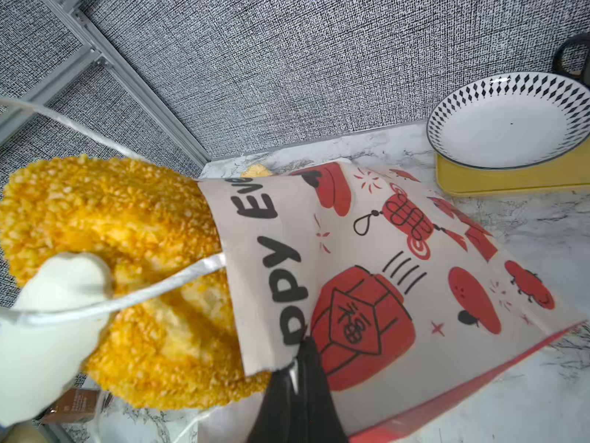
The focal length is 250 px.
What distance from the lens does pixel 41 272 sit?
76 mm

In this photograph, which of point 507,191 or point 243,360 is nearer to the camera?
point 243,360

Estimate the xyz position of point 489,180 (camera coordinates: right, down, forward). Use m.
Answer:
(0.311, -0.061, 0.395)

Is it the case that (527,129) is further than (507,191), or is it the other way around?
(527,129)

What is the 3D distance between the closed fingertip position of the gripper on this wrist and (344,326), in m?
0.03

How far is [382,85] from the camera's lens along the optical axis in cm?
53.5

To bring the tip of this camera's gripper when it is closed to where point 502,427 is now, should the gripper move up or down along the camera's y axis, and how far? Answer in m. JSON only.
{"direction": "down", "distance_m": 0.150}

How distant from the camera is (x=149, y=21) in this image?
0.57m

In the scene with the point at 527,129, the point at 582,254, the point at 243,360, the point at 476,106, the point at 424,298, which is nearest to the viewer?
the point at 243,360

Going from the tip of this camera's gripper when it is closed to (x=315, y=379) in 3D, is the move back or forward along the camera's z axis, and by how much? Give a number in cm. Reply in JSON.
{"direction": "back", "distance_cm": 2.3}

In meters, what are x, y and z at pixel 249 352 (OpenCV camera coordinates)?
(-0.014, 0.038, 0.078)

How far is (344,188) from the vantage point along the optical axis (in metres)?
0.17

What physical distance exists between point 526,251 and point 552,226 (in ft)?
0.16

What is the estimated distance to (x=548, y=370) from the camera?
0.27 meters

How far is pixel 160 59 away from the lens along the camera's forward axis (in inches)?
25.47

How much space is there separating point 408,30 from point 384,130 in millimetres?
182

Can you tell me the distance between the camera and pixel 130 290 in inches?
3.19

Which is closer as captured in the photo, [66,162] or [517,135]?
[66,162]

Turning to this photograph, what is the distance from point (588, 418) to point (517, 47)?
1.623 ft

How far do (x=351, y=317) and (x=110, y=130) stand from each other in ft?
2.69

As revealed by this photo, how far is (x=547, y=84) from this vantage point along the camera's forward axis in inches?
15.81

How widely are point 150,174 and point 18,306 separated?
5.6cm

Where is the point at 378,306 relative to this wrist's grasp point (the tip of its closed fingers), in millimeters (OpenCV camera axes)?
(42, -9, 30)

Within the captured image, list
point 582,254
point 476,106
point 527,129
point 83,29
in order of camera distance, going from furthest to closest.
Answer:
point 83,29, point 476,106, point 527,129, point 582,254

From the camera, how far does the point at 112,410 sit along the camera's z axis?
49.8cm

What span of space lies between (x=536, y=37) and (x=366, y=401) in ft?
1.93

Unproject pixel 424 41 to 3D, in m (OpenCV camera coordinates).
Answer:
(0.241, -0.310, 0.450)
